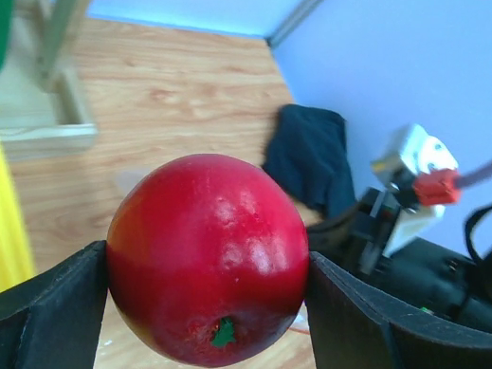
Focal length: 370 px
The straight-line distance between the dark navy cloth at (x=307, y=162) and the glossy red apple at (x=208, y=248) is 62.3 cm.
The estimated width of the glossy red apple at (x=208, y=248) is 7.2 cm.
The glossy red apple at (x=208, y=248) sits 11.2 cm from the camera.
